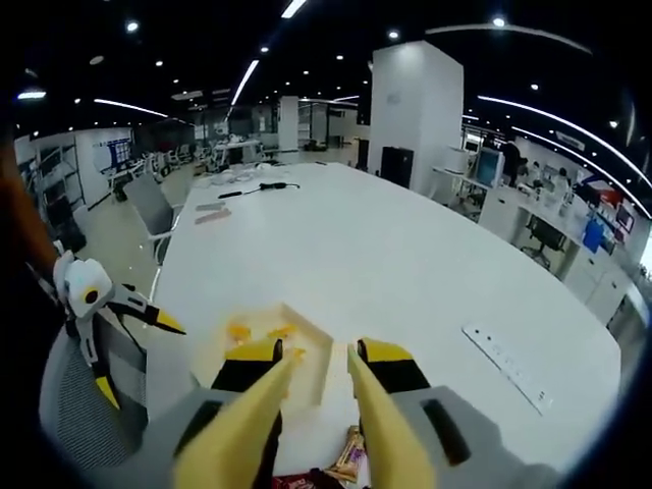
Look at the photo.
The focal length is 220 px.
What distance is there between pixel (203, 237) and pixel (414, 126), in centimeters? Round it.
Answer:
274 cm
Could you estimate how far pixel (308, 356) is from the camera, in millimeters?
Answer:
304 mm
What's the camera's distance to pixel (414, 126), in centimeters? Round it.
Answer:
228 cm
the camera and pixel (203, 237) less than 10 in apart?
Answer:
no
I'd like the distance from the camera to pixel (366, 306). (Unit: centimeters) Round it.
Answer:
41 cm
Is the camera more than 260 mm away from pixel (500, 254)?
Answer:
yes
